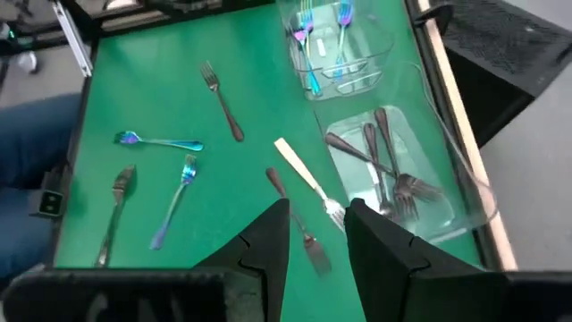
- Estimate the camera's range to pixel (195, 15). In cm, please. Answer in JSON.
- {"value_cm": 67.3}
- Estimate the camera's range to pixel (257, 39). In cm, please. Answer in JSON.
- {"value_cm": 62.8}
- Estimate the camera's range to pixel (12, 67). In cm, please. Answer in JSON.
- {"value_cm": 192.4}
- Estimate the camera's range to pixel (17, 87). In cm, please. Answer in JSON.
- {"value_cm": 185.3}
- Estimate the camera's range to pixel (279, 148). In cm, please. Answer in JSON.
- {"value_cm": 53.2}
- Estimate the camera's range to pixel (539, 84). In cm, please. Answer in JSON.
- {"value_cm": 77.4}
